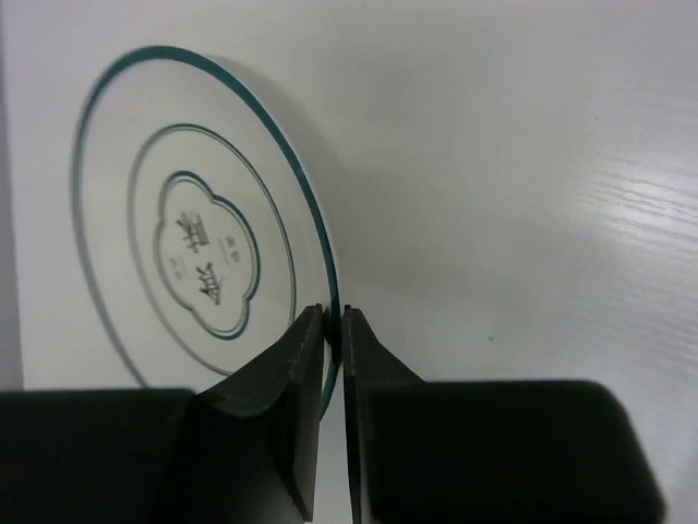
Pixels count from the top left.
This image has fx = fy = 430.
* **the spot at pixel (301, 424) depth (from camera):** 3 in
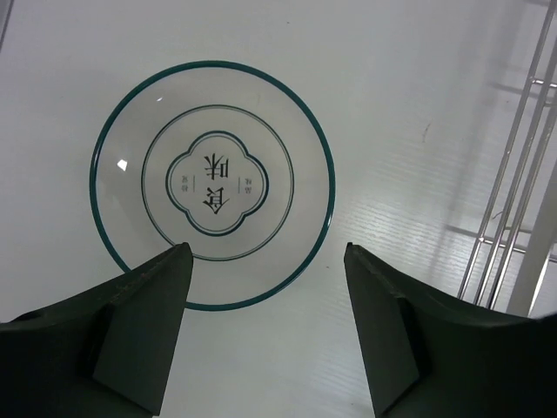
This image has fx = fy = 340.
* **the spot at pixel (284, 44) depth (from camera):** 10 in
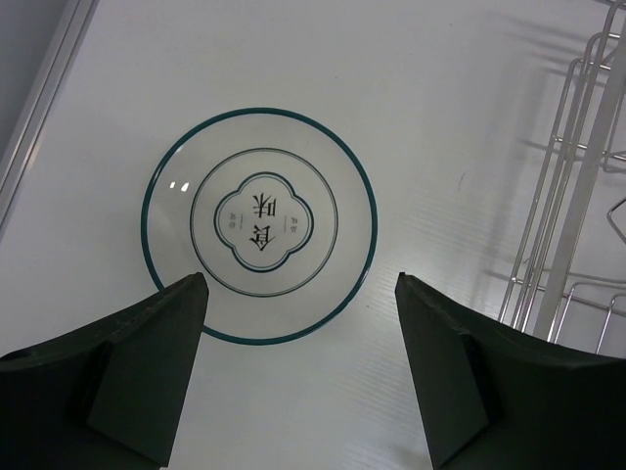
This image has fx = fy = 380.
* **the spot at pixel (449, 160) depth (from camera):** 12 in
